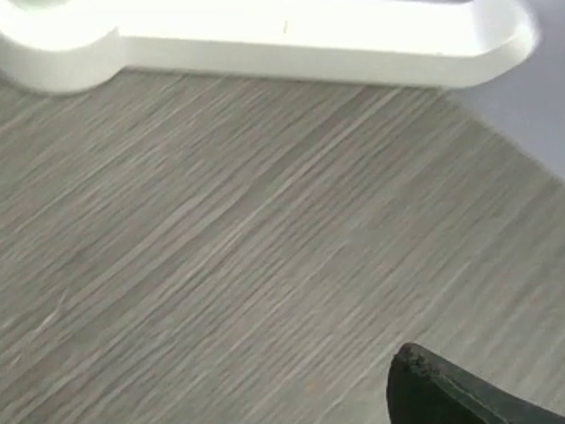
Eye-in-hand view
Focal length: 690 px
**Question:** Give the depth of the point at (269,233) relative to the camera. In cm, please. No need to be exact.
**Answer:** ~25 cm.

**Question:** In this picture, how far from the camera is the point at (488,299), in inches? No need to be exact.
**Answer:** ~10 in.

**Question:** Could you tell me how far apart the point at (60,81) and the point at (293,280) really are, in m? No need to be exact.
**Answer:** ~0.12 m.

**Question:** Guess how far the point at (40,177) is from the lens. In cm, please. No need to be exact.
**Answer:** ~24 cm.

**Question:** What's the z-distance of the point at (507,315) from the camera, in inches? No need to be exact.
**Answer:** ~10 in.

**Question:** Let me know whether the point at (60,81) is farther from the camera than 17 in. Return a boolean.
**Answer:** False

